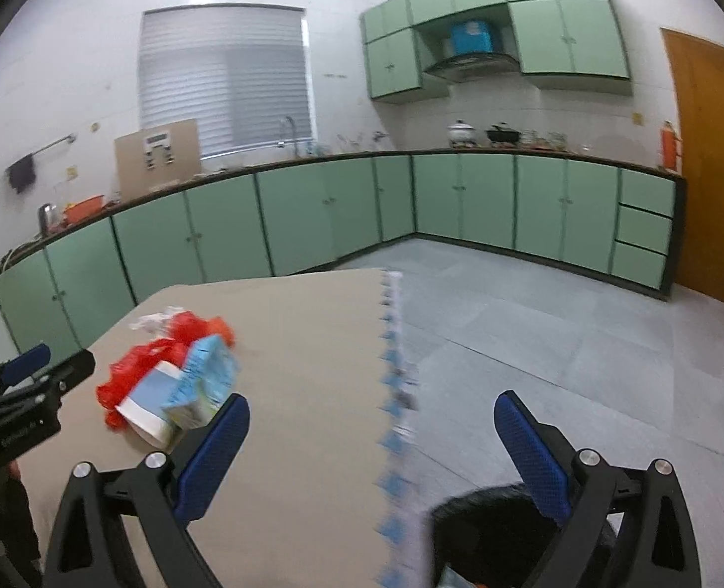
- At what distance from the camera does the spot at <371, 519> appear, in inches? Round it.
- 6 inches
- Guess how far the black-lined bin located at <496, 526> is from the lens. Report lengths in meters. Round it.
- 0.32 meters
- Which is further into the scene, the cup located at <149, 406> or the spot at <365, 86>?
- The spot at <365, 86>
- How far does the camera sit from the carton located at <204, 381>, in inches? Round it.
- 10 inches
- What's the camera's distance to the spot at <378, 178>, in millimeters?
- 2236 millimeters
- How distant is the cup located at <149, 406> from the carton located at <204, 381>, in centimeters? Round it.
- 6 centimeters
